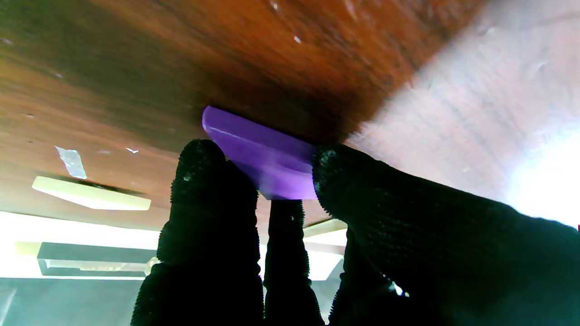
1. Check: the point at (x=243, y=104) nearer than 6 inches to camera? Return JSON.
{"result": true}
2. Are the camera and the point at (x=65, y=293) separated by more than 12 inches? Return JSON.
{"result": true}
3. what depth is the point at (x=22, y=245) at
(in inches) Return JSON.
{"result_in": 15}
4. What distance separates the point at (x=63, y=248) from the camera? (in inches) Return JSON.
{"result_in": 16}
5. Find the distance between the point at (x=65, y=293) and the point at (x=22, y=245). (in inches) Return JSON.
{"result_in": 4}
